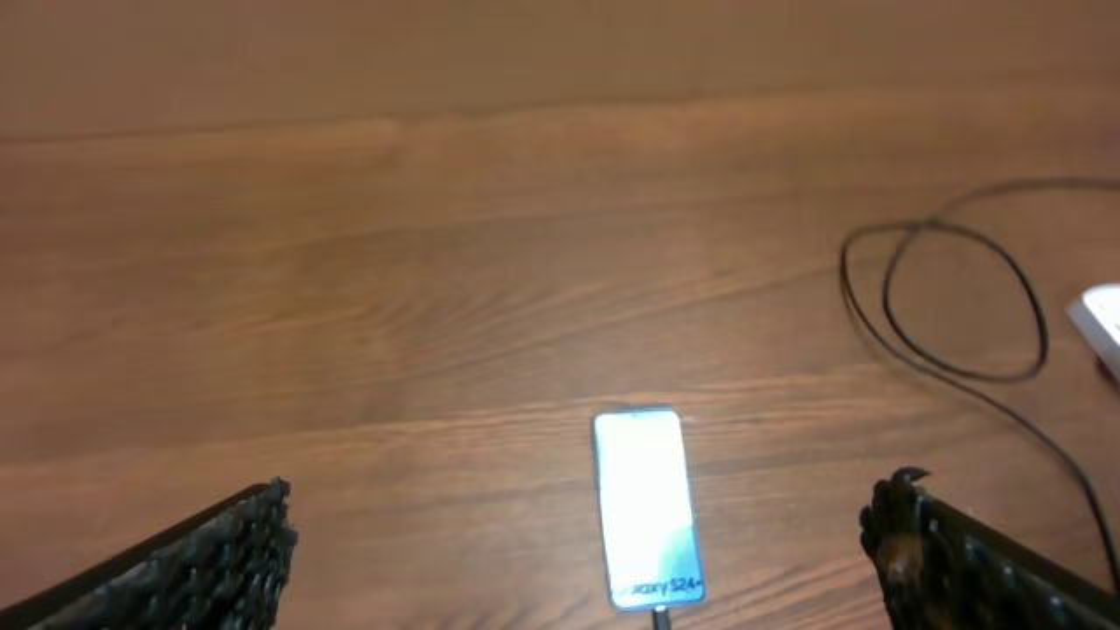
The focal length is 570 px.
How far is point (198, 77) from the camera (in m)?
0.596
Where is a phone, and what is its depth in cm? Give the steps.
Pixel: (655, 567)
Edge pixels: (600, 515), (690, 502)
Size in the image = sqrt((690 - 600)^2 + (515 - 502)^2) = 91 px
Actual size ≈ 7.8 cm
Depth = focal length * actual size / size in the image = 570 * 7.8 / 91 = 48.9 cm
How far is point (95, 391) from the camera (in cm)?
50.8
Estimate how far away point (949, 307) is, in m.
0.589
